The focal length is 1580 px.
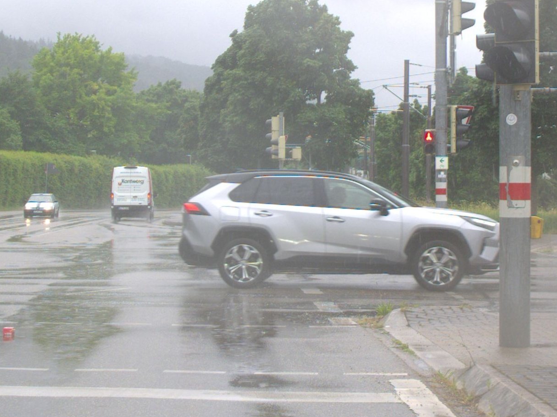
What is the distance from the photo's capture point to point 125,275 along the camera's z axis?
72.9 ft

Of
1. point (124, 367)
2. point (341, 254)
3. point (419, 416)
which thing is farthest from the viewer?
point (341, 254)

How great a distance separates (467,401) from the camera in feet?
35.5

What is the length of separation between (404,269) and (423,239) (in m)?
0.54

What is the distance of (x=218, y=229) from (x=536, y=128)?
31696mm

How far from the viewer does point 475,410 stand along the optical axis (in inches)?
414

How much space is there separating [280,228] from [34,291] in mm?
3517

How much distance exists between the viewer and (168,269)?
2231 cm

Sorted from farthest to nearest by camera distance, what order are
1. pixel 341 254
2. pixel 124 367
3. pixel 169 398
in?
pixel 341 254 > pixel 124 367 > pixel 169 398

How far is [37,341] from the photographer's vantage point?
49.5 ft

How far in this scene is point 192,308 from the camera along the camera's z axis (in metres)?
22.5

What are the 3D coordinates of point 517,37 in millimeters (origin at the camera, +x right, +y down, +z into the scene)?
(7864, -5594, 52235)

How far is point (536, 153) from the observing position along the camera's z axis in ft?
171

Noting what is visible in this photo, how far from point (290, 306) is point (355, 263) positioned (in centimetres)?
108

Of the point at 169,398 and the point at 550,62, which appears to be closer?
the point at 169,398

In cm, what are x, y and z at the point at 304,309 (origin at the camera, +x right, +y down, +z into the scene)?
(36, 140, 2201)

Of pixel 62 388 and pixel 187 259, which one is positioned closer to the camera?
pixel 62 388

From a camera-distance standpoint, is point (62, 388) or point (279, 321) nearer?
point (62, 388)

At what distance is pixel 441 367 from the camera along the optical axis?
1295 centimetres

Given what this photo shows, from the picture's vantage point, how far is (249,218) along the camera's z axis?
867 inches

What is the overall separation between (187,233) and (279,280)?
1456 mm

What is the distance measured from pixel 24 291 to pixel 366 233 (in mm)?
4845

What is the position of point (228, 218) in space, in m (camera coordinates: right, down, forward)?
(-0.70, 0.14, 22.05)
